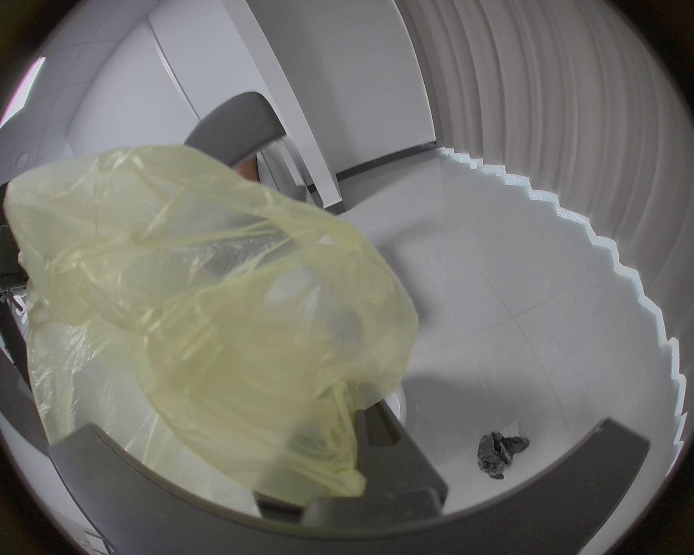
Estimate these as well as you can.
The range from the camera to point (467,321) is 519 millimetres.
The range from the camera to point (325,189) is 1151 millimetres.
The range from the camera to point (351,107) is 1294 millimetres.
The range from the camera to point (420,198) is 1068 millimetres.
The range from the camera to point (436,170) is 1276 millimetres.
